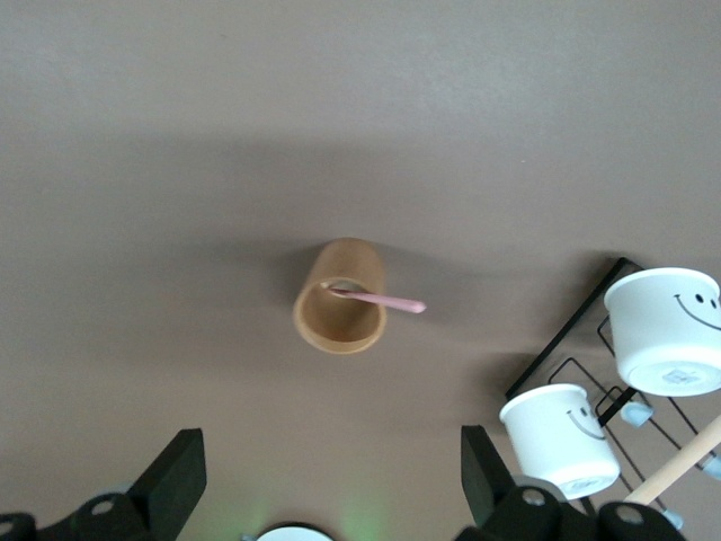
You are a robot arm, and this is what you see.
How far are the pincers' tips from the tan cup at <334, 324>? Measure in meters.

About 0.284 metres from the tan cup at <334, 324>.

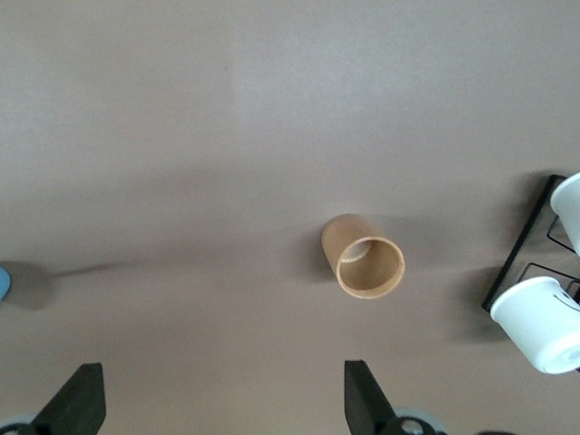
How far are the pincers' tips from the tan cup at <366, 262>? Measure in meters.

About 0.450 metres from the tan cup at <366, 262>.

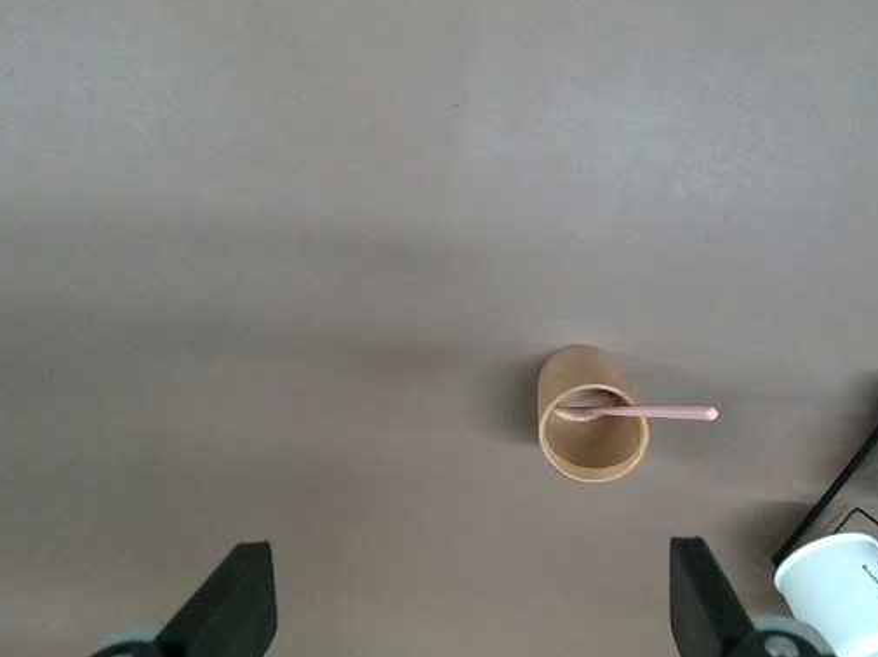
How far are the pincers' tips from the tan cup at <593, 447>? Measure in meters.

About 0.398 metres from the tan cup at <593, 447>.

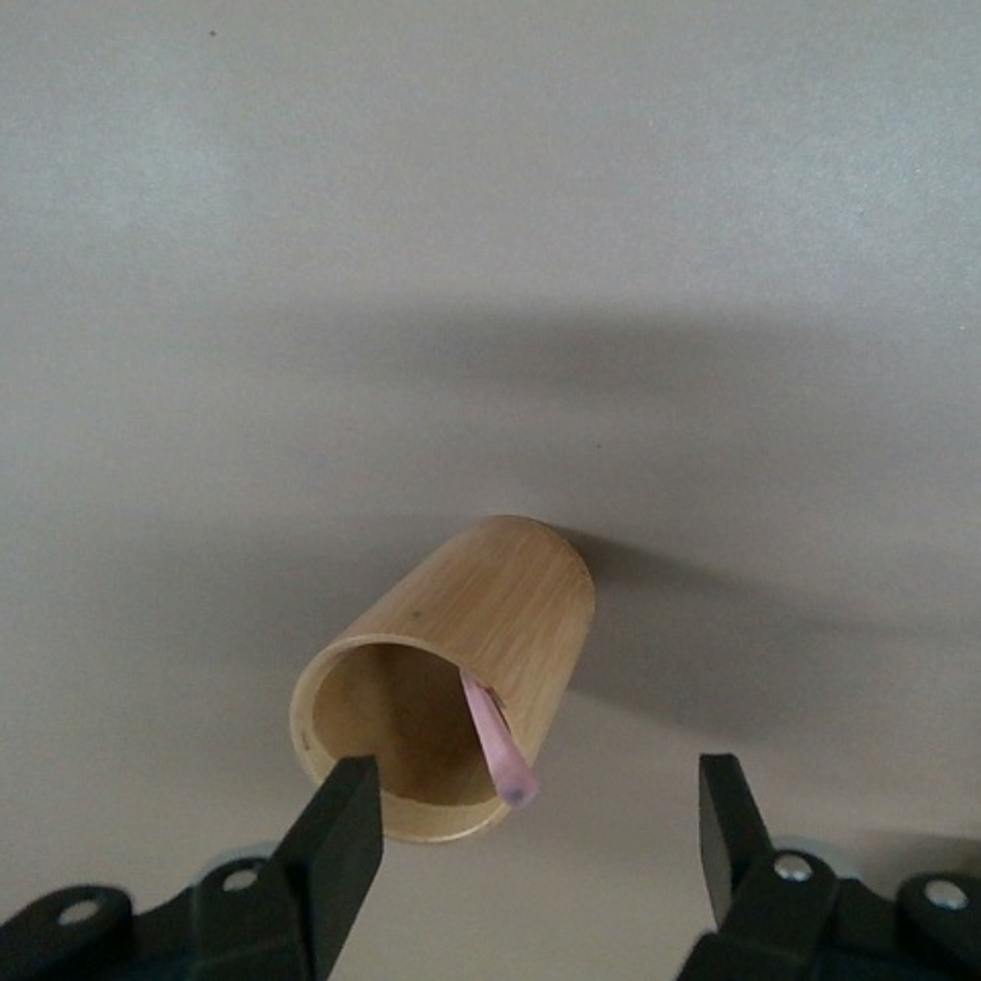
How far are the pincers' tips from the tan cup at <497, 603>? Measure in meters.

About 0.127 metres from the tan cup at <497, 603>.

